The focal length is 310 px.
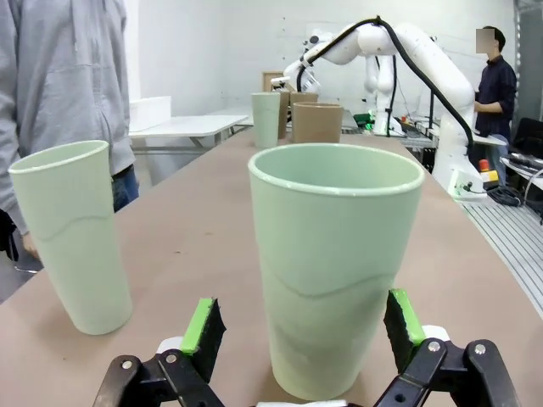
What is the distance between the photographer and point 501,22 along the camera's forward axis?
2.57 m

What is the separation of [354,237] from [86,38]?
2.328 feet

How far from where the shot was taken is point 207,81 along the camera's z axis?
3.00 metres

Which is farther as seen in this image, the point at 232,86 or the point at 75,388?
the point at 232,86

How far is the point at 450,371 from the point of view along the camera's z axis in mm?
77

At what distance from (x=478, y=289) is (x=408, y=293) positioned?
0.09 metres

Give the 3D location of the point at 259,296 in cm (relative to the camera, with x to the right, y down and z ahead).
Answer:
(-1.3, 8.7, 29.7)

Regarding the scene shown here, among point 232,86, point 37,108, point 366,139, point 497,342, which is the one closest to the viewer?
point 497,342

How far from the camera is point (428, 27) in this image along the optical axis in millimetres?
2906

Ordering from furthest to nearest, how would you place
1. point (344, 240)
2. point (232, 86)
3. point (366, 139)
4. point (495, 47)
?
point (232, 86) → point (495, 47) → point (366, 139) → point (344, 240)

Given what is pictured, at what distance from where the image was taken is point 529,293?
0.44 meters

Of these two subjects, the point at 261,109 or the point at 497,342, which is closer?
the point at 497,342

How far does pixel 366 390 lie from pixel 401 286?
14.1 centimetres

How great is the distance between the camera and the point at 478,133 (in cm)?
191.3

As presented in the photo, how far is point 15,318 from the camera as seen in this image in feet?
0.77

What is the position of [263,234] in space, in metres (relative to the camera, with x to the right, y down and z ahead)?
(-0.004, 0.012, 0.143)

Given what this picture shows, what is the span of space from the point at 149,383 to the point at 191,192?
1.657 ft

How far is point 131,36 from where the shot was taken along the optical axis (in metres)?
1.72

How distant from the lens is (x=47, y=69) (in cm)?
45.9

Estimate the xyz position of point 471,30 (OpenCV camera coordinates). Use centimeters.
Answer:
(244.7, -220.0, 275.6)

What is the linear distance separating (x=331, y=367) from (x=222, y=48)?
381.9 cm

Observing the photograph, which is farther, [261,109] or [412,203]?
[261,109]

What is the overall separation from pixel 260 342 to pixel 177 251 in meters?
0.18
